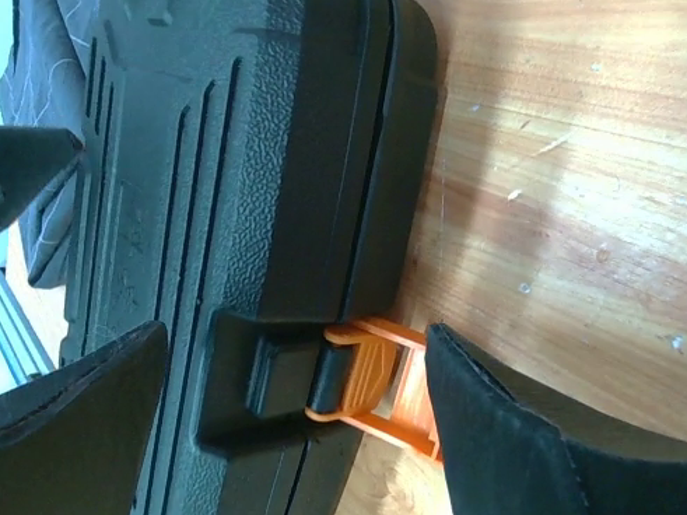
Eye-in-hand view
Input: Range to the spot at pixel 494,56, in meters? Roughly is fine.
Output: Approximately 0.16 meters
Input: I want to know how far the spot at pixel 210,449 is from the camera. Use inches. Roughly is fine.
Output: Approximately 6 inches
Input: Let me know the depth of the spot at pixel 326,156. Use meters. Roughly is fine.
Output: Approximately 0.14 meters
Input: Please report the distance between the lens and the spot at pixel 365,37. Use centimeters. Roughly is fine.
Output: Approximately 14 centimeters
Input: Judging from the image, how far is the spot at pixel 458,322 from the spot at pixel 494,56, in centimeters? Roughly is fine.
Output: Approximately 8 centimeters
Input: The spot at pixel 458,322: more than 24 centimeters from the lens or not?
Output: No
